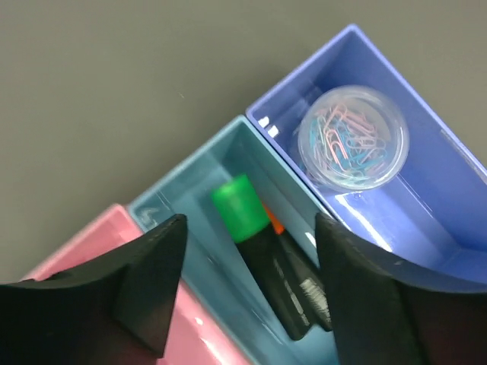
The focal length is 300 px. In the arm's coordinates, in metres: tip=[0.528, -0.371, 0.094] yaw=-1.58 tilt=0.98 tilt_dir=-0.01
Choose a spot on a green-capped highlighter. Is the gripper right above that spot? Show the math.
Green-capped highlighter: at (236, 199)
Where the gripper would land: (250, 220)
Offset right in the image ≈ -0.008 m
Offset up in the image ≈ 0.012 m
Image right, in the arm's axes = (cos(yaw), sin(yaw)) = (cos(-1.58), sin(-1.58)) = (-0.009, -1.000)
Image up, in the arm's axes = (-sin(yaw), cos(yaw)) = (1.000, -0.009)
Move = offset right × image right + offset up × image up = -0.008 × (-0.009, -1.000) + 0.012 × (1.000, -0.009) = (0.012, 0.008) m
New position = tip + move = (0.528, -0.371) + (0.012, 0.008) = (0.540, -0.363) m
Length of the move = √(0.012² + 0.008²) = 0.014 m
Lined up (within 0.02 m)? 0.014 < 0.02, so yes
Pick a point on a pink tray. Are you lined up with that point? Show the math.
Pink tray: at (196, 341)
Where the gripper would land: (250, 220)
Offset right in the image ≈ -0.038 m
Offset up in the image ≈ -0.086 m
Image right, in the arm's axes = (cos(yaw), sin(yaw)) = (cos(-1.58), sin(-1.58)) = (-0.009, -1.000)
Image up, in the arm's axes = (-sin(yaw), cos(yaw)) = (1.000, -0.009)
Move = offset right × image right + offset up × image up = -0.038 × (-0.009, -1.000) + (-0.086) × (1.000, -0.009) = (-0.086, 0.039) m
New position = tip + move = (0.528, -0.371) + (-0.086, 0.039) = (0.442, -0.332) m
Length of the move = √((-0.086)² + 0.039²) = 0.094 m
Lined up (within 0.02 m)? 0.094 ≥ 0.02, so no
